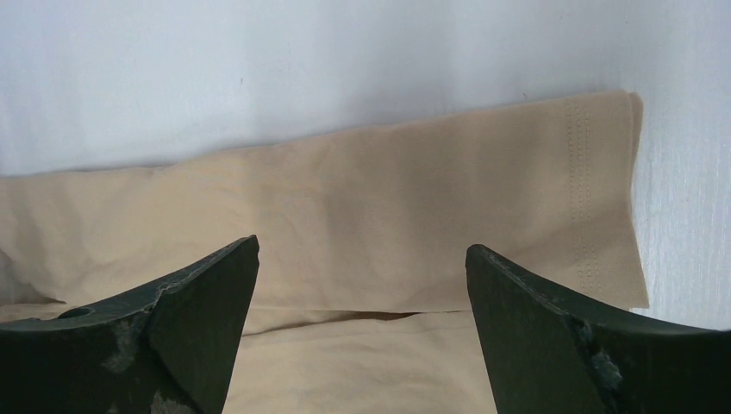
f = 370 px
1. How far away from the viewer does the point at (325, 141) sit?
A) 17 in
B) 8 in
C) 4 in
B
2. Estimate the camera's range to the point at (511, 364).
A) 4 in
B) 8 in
A
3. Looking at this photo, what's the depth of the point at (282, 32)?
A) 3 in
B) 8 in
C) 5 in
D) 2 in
B
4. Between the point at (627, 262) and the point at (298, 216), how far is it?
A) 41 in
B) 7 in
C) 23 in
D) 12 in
B
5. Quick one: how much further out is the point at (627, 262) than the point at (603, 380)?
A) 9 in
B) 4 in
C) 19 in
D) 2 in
B
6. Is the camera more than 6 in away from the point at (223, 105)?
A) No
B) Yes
B
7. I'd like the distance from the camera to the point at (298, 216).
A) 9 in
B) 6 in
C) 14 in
A
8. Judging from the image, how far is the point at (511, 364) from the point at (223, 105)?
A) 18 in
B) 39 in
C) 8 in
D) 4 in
C
